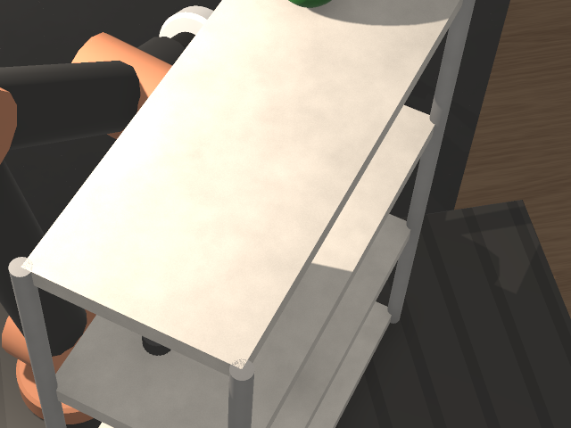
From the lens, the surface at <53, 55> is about 1.5 m away.
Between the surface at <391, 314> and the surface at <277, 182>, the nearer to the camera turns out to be the surface at <277, 182>.
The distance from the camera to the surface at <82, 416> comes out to 1.4 m.
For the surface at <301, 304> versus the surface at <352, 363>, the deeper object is the surface at <352, 363>.
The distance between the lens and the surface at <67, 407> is 1.3 m.
